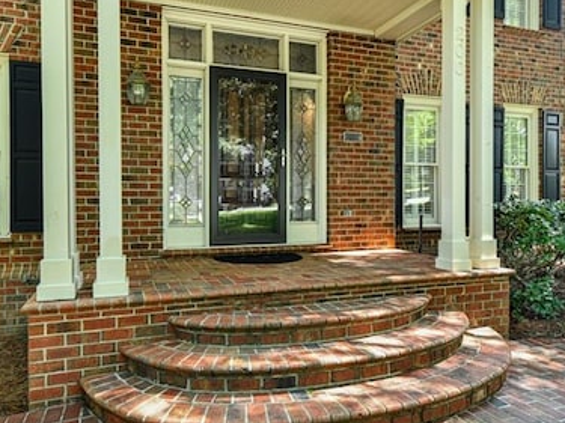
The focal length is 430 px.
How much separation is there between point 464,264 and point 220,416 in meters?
2.76

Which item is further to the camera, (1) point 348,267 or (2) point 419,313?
(1) point 348,267

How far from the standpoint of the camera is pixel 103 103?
274 centimetres

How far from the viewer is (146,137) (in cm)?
440

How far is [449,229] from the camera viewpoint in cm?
408

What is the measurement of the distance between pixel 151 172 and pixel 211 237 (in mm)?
975

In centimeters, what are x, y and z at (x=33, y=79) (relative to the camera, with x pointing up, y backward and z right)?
(133, -408, -250)

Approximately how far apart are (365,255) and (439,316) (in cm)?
152

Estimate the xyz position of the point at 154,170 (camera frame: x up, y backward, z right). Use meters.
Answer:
(0.44, -4.45, -1.37)

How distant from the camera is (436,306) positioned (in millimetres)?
3862

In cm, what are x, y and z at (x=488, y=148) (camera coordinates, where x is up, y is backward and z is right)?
(61, -417, 194)

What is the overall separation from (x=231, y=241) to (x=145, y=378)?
2.34 m

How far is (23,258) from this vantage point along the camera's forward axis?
4.15 meters

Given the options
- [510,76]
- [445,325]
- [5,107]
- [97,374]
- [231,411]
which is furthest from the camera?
[510,76]

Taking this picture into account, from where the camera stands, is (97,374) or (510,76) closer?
(97,374)

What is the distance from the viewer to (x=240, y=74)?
15.9 feet

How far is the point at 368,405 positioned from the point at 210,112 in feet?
11.2

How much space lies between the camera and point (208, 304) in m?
3.02

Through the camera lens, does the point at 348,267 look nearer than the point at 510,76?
Yes

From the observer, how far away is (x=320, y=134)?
5.28 m

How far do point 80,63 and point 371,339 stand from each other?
3.72 meters

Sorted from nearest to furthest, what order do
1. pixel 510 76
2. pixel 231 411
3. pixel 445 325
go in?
pixel 231 411 < pixel 445 325 < pixel 510 76

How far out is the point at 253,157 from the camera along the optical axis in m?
5.00
